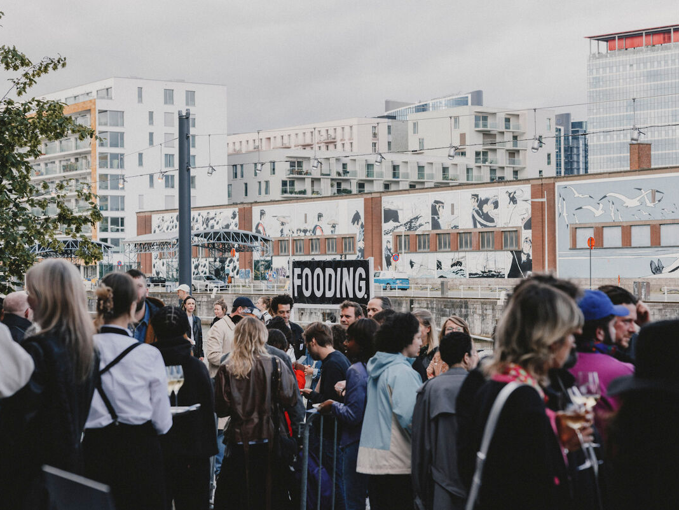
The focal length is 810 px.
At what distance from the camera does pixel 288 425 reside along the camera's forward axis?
6429mm

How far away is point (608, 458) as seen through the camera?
2.84 m

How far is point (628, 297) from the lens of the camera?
4548mm

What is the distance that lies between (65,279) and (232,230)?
57645mm

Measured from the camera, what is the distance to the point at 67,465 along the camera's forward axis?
12.5 feet

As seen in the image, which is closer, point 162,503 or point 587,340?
point 587,340

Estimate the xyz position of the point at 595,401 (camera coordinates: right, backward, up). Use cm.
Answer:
(103, -329, -59)

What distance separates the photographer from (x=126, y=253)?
244 feet

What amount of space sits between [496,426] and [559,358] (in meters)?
0.37

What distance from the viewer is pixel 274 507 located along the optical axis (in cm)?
623

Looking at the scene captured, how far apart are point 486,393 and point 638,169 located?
51096 millimetres

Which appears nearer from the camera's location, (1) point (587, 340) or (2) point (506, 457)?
(2) point (506, 457)

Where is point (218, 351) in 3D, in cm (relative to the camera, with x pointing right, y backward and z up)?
(-143, -959, -113)

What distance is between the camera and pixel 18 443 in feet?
12.2

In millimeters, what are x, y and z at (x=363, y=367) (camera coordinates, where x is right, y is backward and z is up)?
(184, -6132, -848)

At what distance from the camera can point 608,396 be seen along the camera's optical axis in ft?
10.2

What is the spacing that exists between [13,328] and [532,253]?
5053cm

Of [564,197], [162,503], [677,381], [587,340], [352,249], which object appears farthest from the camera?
[352,249]

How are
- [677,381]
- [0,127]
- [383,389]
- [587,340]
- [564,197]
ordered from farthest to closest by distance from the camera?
[564,197], [0,127], [383,389], [587,340], [677,381]

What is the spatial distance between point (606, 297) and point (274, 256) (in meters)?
66.8

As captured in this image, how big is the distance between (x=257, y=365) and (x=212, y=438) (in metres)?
0.81

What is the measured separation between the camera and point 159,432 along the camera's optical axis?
443cm
